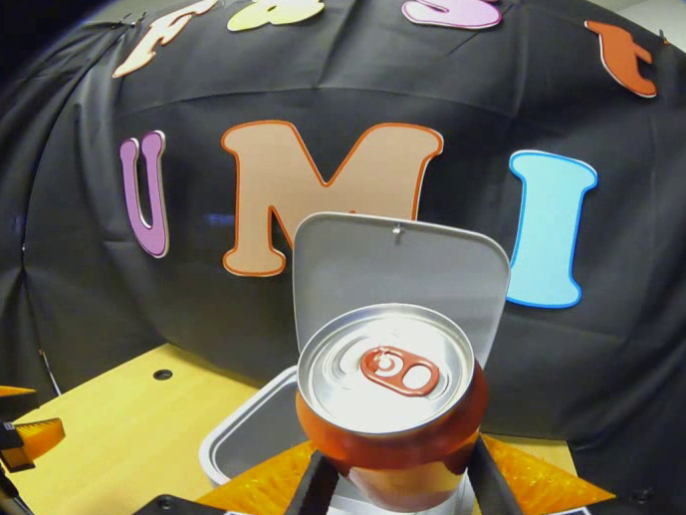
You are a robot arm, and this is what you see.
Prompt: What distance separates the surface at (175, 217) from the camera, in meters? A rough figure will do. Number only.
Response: 0.58

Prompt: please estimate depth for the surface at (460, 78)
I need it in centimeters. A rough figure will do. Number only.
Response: 43

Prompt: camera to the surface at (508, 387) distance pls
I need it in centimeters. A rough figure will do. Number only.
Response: 45

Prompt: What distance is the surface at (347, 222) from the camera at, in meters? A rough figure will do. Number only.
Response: 0.26

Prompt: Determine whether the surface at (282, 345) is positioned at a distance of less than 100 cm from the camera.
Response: Yes.

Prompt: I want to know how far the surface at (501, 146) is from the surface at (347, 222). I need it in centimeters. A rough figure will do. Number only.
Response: 35

